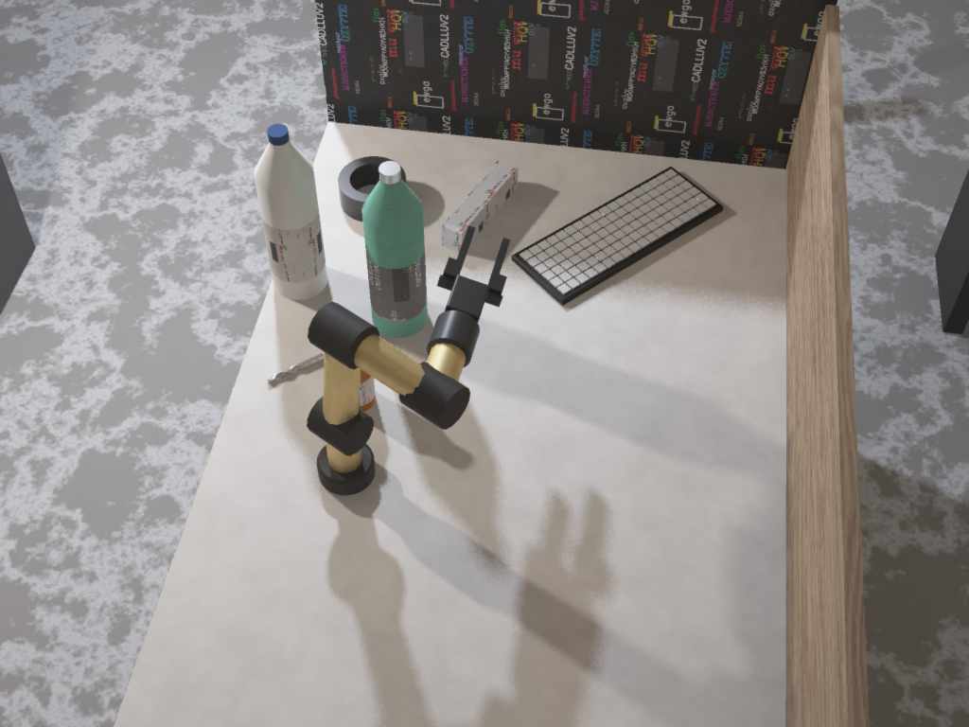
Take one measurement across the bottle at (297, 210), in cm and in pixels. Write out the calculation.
Physical span ~ 8.6 cm
Opposite edges: (261, 215), (318, 208)
Span in pixels = sqrt((318 - 261)**2 + (215 - 208)**2) = 57 px
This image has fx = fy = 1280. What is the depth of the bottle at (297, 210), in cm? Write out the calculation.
Depth = focal length * physical span / span in pixels = 1280 * 8.6 / 57 = 193.1 cm
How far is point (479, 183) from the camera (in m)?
2.157
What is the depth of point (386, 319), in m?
1.968
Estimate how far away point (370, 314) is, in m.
2.027
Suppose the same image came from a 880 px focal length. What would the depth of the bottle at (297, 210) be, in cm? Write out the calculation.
Depth = focal length * physical span / span in pixels = 880 * 8.6 / 57 = 132.8 cm
